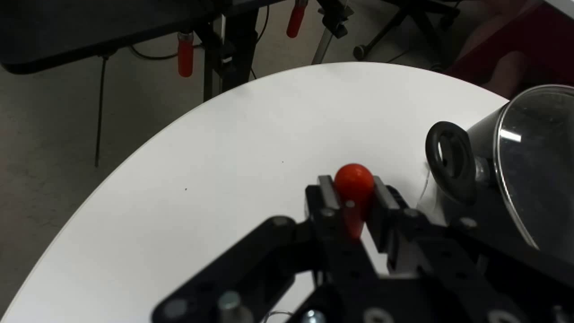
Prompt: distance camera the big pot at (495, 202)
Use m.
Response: About 0.314 m

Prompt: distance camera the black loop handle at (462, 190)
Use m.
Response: About 0.289 m

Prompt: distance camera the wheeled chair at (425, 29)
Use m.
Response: About 1.589 m

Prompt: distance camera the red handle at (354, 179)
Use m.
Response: About 0.156 m

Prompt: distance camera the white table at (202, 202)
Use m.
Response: About 0.345 m

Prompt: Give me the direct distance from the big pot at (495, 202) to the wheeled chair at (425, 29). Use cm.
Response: About 151.8 cm

